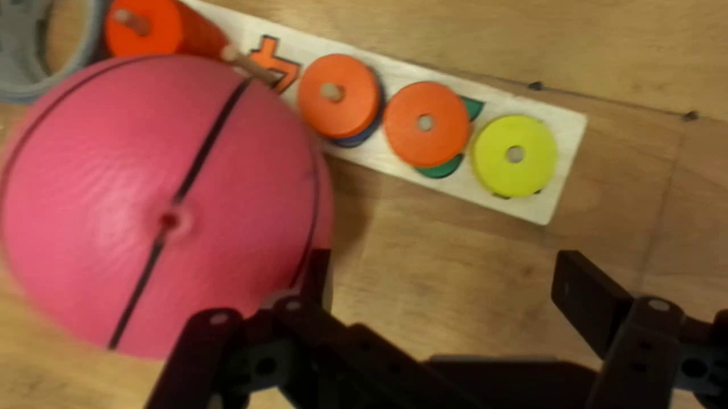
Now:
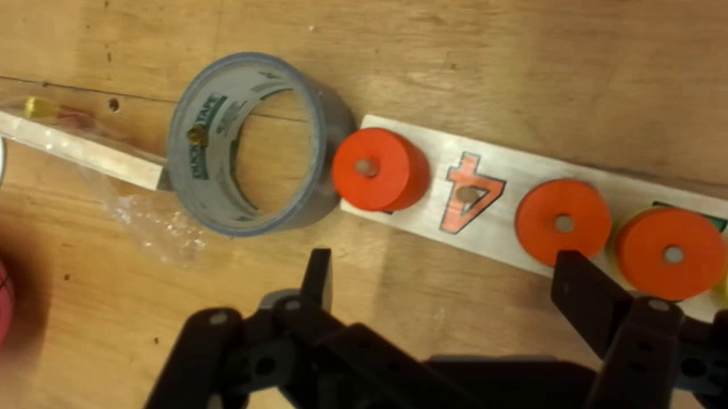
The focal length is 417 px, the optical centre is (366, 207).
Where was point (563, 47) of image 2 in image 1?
out of view
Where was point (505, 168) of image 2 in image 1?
[300, 52]
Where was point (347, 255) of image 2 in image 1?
hidden
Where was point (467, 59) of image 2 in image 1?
out of view
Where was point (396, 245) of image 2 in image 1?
hidden
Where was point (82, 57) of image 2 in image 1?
out of view
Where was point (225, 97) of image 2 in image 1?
out of view
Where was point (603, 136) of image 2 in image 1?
[393, 28]
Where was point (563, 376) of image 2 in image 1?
on the gripper
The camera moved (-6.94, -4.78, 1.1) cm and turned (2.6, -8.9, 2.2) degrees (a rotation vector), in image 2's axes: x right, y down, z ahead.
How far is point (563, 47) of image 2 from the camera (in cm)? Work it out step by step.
In image 1: out of view, so can't triangulate
Estimated depth ≈ 20.1 cm
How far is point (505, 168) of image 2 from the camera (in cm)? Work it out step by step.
In image 1: (300, 52)
Lens distortion: small
With the camera's turn undone = (300, 52) rotated by (-2.6, 8.9, -2.2) degrees = (360, 76)
Parallax in x = 360 − 505 = -145 px
Pixels from centre = 360 − 366 = -6 px
Depth = (focal length × move right − pixels from centre × move ahead) / parallax = (417 × (-6.94) − (-6) × 1.1) / (-145) = (-2893.98 − (-6.6)) / (-145) = -2887.38 / (-145) = 19.9 cm
